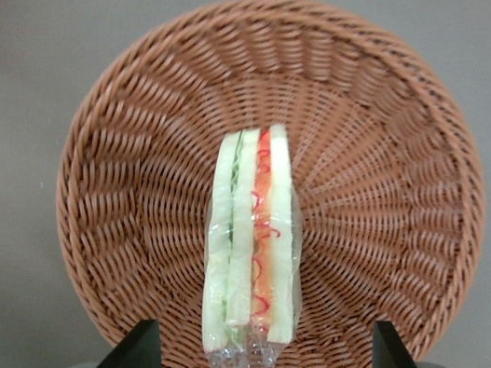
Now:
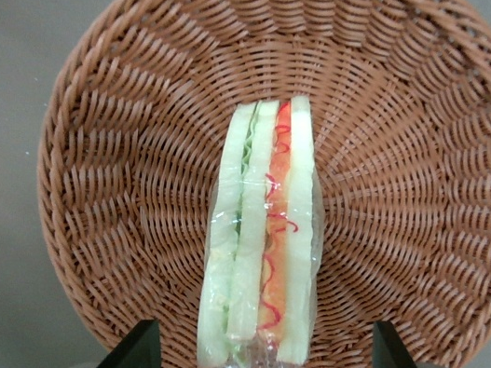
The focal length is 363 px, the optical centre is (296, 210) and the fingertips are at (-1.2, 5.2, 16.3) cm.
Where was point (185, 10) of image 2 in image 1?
[178, 60]
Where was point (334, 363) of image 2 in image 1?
[323, 355]
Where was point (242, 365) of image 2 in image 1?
[240, 346]
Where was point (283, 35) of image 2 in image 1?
[261, 74]
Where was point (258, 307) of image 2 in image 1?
[250, 298]
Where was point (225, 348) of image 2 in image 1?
[225, 334]
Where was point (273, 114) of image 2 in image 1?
[255, 140]
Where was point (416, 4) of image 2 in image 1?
[365, 47]
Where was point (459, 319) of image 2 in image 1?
[426, 306]
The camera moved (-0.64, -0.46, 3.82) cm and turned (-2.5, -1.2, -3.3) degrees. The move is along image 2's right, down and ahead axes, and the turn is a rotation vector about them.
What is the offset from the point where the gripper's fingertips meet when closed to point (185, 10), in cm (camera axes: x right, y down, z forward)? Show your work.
Match in image 1: (178, 60)
Lens distortion: small
Without the rotation = (178, 60) rotated by (2.5, 1.2, 3.3) degrees = (193, 36)
Disparity in y = 36 - 10 = 26 px
Pixels from centre = 36 - 210 = -174 px
Depth = (focal length · move down - pixels from centre · move ahead) / disparity = (363 · (-0.46) - (-174) · 3.82) / 26 = (-166.98 - (-664.68)) / 26 = 497.7 / 26 = 19.1 cm
Right of the camera = (x - centre x) · depth / focal length = (185 - 296) · 19.1 / 363 = -5.8 cm
Down from the camera = (y - centre y) · depth / focal length = (10 - 210) · 19.1 / 363 = -10.5 cm
From the fingertips = (right, down, depth) - fingertips = (-5.8, -10.5, 19.1) - (-1.2, 5.2, 16.3) = (-4.6, -15.7, 2.8) cm
Is that point where the fingertips would close? no
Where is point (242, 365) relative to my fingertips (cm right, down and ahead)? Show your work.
Match in image 1: (240, 346)
Lens distortion: small
Without the rotation = (240, 346) rotated by (2.5, 1.2, 3.3) degrees = (241, 325)
Disparity in y = 325 - 365 = -40 px
Pixels from centre = 325 - 210 = 115 px
Depth = (focal length · move down - pixels from centre · move ahead) / disparity = (363 · (-0.46) - 115 · 3.82) / (-40) = (-166.98 - 439.3) / (-40) = -606.28 / (-40) = 15.2 cm
Right of the camera = (x - centre x) · depth / focal length = (242 - 296) · 15.2 / 363 = -2.3 cm
Down from the camera = (y - centre y) · depth / focal length = (365 - 210) · 15.2 / 363 = 6.5 cm
From the fingertips = (right, down, depth) - fingertips = (-2.3, 6.5, 15.2) - (-1.2, 5.2, 16.3) = (-1.1, 1.3, -1.1) cm
Is that point where the fingertips would close? maybe
